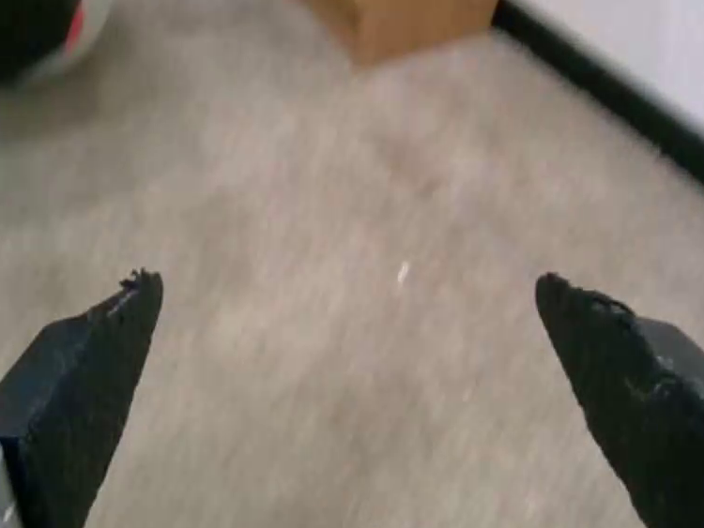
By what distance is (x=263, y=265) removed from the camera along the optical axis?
1.267 feet

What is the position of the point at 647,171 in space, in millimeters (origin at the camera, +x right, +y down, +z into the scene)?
(373, -88, 618)

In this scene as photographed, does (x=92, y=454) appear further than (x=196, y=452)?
No

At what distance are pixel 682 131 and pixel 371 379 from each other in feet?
1.891

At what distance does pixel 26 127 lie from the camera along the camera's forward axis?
411mm

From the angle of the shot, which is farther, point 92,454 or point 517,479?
point 517,479

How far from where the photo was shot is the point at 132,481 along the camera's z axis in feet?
0.874

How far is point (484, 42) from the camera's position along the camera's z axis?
729mm

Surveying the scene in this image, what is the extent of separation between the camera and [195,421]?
11.69 inches

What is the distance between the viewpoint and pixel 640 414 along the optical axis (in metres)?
0.091

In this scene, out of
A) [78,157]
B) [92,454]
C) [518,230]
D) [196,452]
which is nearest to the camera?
[92,454]

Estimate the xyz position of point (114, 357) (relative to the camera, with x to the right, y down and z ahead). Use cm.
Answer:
(-5.1, 1.5, 9.3)

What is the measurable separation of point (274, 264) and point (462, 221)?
202 mm

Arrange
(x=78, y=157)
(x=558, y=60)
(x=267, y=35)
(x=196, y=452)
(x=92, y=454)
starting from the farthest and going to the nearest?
(x=558, y=60)
(x=267, y=35)
(x=78, y=157)
(x=196, y=452)
(x=92, y=454)

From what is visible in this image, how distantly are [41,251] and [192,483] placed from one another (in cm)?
19.3

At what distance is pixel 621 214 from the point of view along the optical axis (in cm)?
55.2

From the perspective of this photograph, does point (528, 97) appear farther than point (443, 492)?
Yes

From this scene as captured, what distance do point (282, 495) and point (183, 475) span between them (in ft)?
0.207

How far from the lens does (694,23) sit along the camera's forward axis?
2.118ft

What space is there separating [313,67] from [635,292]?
0.406 meters

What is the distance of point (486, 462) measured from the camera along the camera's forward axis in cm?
33.4

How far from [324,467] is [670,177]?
56.1 centimetres

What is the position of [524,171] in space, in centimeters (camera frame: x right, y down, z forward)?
(19.9, -8.1, 55.6)
